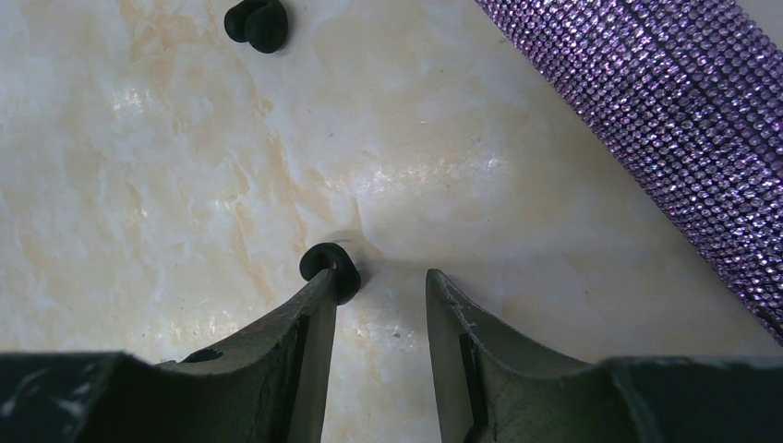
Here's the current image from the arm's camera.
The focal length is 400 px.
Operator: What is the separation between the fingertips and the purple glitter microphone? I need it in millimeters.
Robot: 104
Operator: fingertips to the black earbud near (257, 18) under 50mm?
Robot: No.
